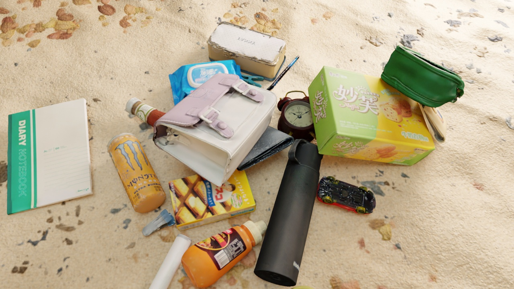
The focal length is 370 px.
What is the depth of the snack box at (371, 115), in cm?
69.4
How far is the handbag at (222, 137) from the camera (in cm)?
64.2
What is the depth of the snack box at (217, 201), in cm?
65.4
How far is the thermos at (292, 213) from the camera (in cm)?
61.8
